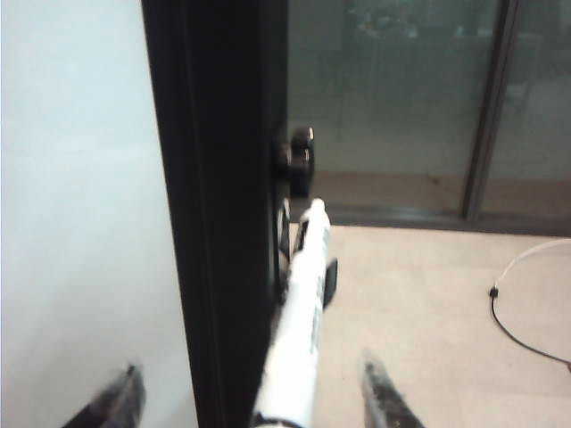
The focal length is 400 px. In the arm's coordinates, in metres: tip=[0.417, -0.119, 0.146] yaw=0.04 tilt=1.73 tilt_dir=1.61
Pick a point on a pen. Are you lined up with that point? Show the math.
Pen: pixel (299, 331)
Where the gripper would land if lowered vertically: (253, 398)
Error right in the image ~ 0.011 m
Error up in the image ~ 0.023 m
Image right, in the arm's axes = (cos(yaw), sin(yaw)) = (cos(0.04), sin(0.04)) = (0.999, 0.040)
Image up, in the arm's axes = (-sin(yaw), cos(yaw)) = (-0.040, 0.999)
Move = error right * image right + error up * image up = 0.011 * (0.999, 0.040) + 0.023 * (-0.040, 0.999) = (0.010, 0.023) m
New position = tip + move = (0.417, -0.119) + (0.010, 0.023) = (0.427, -0.096) m
Distance to move = sqrt(0.010**2 + 0.023**2) = 0.025 m
Lined up (within 0.02 m)? 0.025 >= 0.02, so no
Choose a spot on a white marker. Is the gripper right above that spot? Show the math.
White marker: pixel (308, 232)
Where the gripper would land if lowered vertically: (253, 398)
Error right in the image ~ 0.014 m
Error up in the image ~ 0.080 m
Image right, in the arm's axes = (cos(yaw), sin(yaw)) = (cos(0.04), sin(0.04)) = (0.999, 0.040)
Image up, in the arm's axes = (-sin(yaw), cos(yaw)) = (-0.040, 0.999)
Move = error right * image right + error up * image up = 0.014 * (0.999, 0.040) + 0.080 * (-0.040, 0.999) = (0.011, 0.080) m
New position = tip + move = (0.417, -0.119) + (0.011, 0.080) = (0.428, -0.039) m
Distance to move = sqrt(0.011**2 + 0.080**2) = 0.081 m
Lined up (within 0.02 m)? 0.081 >= 0.02, so no
